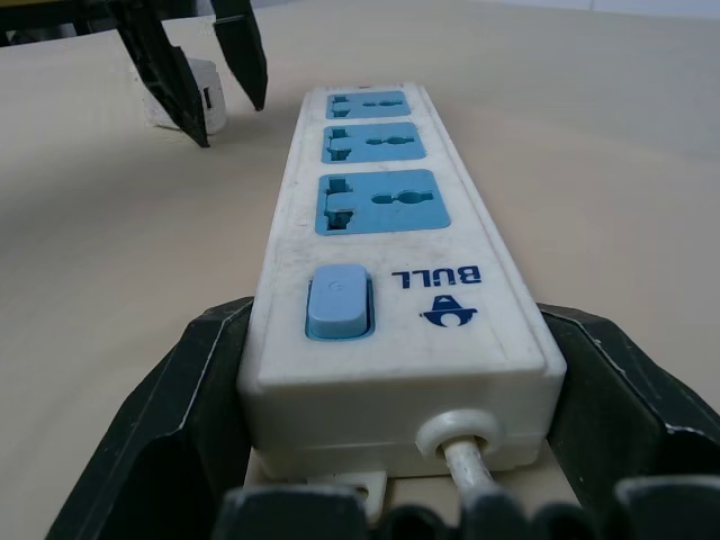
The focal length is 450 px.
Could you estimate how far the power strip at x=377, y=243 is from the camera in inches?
~4.1 inches.
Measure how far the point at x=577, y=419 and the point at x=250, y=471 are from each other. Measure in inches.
~2.5 inches.
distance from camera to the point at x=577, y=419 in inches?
~2.9 inches.
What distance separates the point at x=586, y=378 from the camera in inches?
~2.8 inches.
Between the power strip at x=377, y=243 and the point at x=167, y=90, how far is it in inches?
~6.4 inches.
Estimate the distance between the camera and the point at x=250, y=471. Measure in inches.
~3.5 inches.
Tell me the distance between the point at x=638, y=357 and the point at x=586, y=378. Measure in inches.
~0.3 inches.
